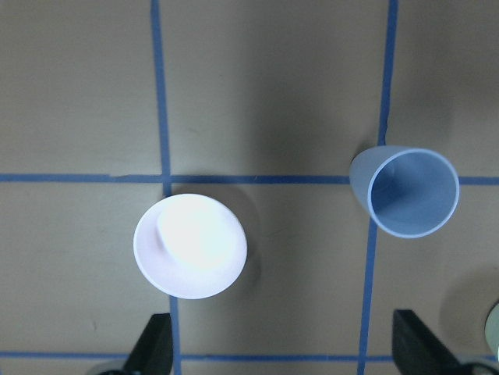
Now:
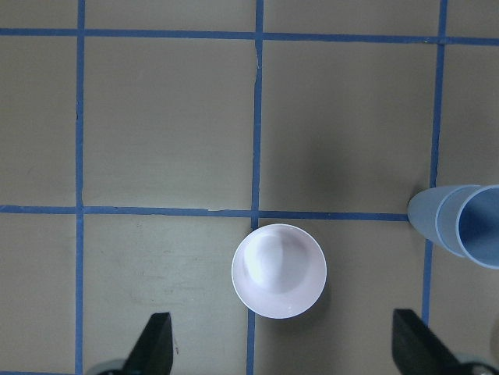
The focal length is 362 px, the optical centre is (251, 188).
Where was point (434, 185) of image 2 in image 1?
[383, 141]
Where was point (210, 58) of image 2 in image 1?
out of view
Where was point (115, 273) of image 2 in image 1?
[13, 247]
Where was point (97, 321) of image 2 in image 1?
[2, 298]
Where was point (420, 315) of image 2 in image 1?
[361, 287]
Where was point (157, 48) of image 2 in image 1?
out of view
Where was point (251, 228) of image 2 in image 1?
[163, 196]
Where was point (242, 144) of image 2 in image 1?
[144, 93]
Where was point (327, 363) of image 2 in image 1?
[257, 337]
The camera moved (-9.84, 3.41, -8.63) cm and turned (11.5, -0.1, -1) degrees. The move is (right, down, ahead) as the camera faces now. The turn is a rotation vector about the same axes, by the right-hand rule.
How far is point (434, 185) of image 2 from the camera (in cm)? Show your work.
In image 1: (383, 141)
Lens distortion: small
Without the rotation = (383, 141) rotated by (-11.5, 0.1, 1) degrees = (383, 216)
Disparity in x = 383 - 434 = -51 px
Pixels from centre = 383 - 251 = 132 px
Depth = (focal length * move right - pixels from centre * move ahead) / disparity = (362 * (-9.84) - 132 * (-8.63)) / (-51) = (-3562.08 - (-1139.16)) / (-51) = -2422.92 / (-51) = 47.5 cm
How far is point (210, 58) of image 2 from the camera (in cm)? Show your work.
In image 1: out of view, so can't triangulate
Estimated depth ≈ 47.6 cm
